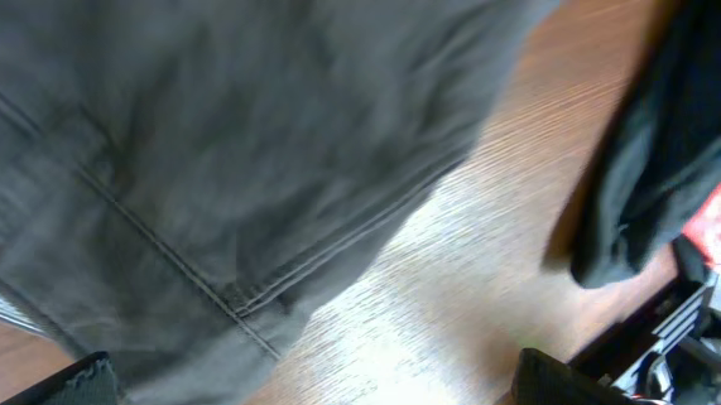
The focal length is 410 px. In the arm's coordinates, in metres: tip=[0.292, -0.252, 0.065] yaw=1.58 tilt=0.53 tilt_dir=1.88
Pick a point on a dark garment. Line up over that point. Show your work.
Dark garment: at (661, 162)
Spot straight below the gripper: (219, 261)
Offset right in the picture ≈ 0.292 m
Offset up in the picture ≈ 0.024 m
Picture right, in the arm's axes = (cos(yaw), sin(yaw)) = (cos(1.58), sin(1.58)) = (-0.009, 1.000)
Picture up, in the arm's axes = (-sin(yaw), cos(yaw)) = (-1.000, -0.009)
Move = offset right × picture right + offset up × picture up = 0.292 × (-0.009, 1.000) + 0.024 × (-1.000, -0.009) = (-0.027, 0.292) m
New position = tip + move = (0.292, -0.252) + (-0.027, 0.292) = (0.265, 0.040) m
Distance to move = √((-0.027)² + 0.292²) = 0.293 m
Already lined up (within 0.02 m)? 0.293 ≥ 0.02, so no
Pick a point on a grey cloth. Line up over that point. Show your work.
Grey cloth: at (183, 152)
Spot straight below the gripper: (219, 261)
Offset right in the picture ≈ -0.010 m
Offset up in the picture ≈ 0.043 m
Picture right, in the arm's axes = (cos(yaw), sin(yaw)) = (cos(1.58), sin(1.58)) = (-0.009, 1.000)
Picture up, in the arm's axes = (-sin(yaw), cos(yaw)) = (-1.000, -0.009)
Move = offset right × picture right + offset up × picture up = -0.010 × (-0.009, 1.000) + 0.043 × (-1.000, -0.009) = (-0.043, -0.010) m
New position = tip + move = (0.292, -0.252) + (-0.043, -0.010) = (0.249, -0.262) m
Distance to move = √((-0.043)² + (-0.010)²) = 0.044 m
Already lined up (within 0.02 m)? 0.044 ≥ 0.02, so no
